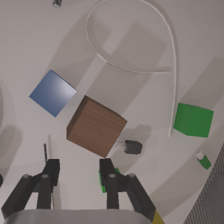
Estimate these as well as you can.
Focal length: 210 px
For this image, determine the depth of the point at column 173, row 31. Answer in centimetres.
28.8 centimetres or so.
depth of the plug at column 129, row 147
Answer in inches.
Roughly 11.4 inches from the viewpoint.
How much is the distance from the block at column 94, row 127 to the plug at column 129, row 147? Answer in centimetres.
Estimated: 7.7 centimetres.
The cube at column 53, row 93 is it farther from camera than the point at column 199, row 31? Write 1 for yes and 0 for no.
0
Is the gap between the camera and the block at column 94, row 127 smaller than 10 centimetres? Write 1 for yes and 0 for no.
0
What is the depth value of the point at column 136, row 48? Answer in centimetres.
The point at column 136, row 48 sits about 28.1 centimetres away.
